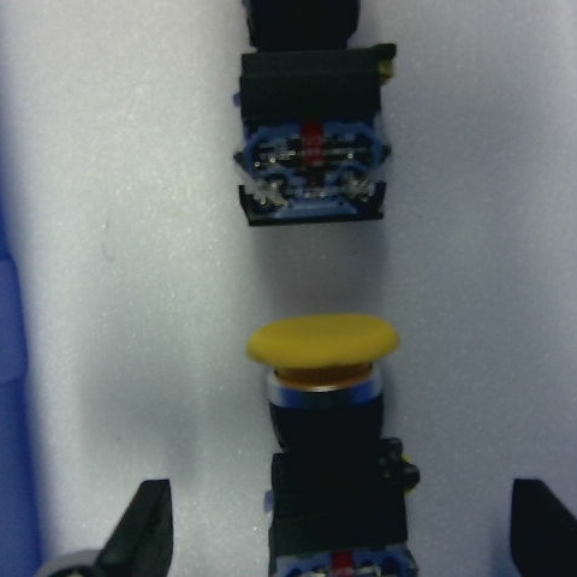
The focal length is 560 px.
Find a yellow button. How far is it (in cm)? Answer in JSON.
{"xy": [317, 341], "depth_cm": 13.8}
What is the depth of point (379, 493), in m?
0.136
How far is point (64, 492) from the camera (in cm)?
16.2
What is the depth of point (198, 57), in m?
0.154
